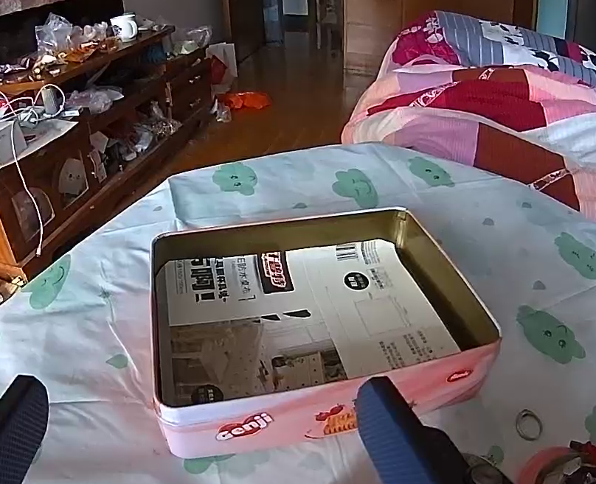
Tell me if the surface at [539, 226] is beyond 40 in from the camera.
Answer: No.
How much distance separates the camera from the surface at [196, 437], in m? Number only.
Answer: 0.206
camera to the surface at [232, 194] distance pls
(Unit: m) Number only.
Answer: 0.425
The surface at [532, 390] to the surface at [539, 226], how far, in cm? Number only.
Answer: 20.2
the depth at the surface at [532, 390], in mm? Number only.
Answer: 262
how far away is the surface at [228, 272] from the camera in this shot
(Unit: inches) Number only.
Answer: 13.1
